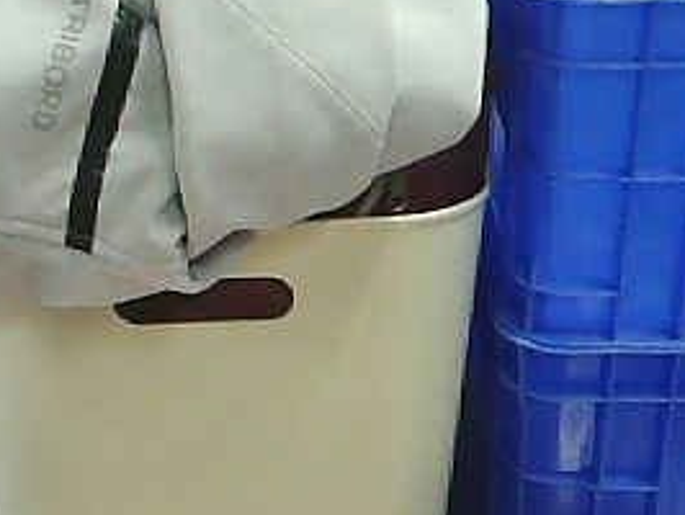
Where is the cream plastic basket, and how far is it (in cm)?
(315, 451), 58.6 cm
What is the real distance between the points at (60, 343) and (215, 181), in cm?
15.3
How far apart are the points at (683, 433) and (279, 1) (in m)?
0.298
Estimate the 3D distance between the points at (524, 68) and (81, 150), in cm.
21.6
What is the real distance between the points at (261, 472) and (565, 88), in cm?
22.1
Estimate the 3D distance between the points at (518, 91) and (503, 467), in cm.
19.4
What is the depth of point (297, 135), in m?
0.437
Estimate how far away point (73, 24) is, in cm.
41.5
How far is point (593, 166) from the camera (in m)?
0.542
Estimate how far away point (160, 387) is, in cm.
56.4
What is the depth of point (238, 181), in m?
0.436
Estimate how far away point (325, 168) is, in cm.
45.4
